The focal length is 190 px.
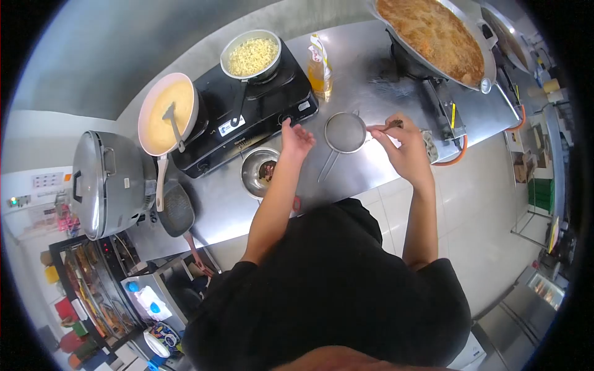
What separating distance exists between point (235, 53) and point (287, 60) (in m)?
0.182

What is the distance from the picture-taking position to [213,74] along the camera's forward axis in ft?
1.952

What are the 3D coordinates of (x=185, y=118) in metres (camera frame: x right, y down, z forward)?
(-0.365, -0.244, 0.556)

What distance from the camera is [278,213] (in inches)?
17.75

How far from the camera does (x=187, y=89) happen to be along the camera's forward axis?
1.750 ft

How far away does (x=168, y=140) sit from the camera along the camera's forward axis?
58.1 centimetres

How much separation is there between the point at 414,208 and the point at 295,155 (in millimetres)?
307

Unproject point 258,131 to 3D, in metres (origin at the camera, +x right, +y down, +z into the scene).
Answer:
(-0.136, -0.241, 0.764)

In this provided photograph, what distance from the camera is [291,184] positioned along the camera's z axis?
1.529ft

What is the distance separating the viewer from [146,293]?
961 mm

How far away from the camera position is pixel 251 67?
0.493 metres

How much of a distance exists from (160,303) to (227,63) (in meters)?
1.490

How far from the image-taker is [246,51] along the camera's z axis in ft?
1.627

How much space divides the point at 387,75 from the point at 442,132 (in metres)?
0.329

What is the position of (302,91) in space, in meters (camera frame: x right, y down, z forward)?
(0.037, -0.316, 0.561)

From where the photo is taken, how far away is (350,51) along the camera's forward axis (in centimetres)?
76.5
